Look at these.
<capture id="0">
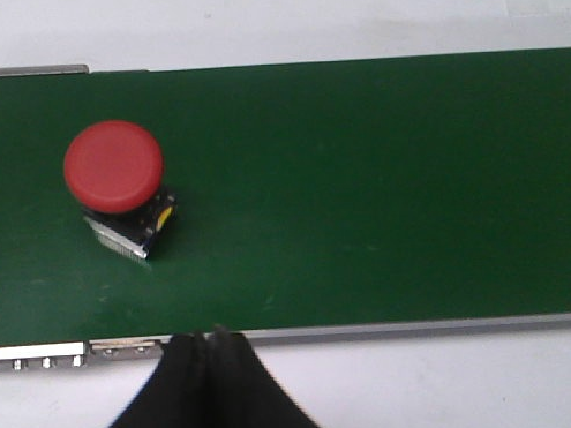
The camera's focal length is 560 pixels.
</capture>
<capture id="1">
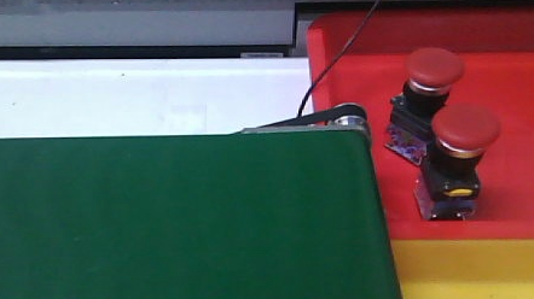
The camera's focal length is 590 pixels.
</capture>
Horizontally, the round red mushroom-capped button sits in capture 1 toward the right.
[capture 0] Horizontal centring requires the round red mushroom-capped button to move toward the right.
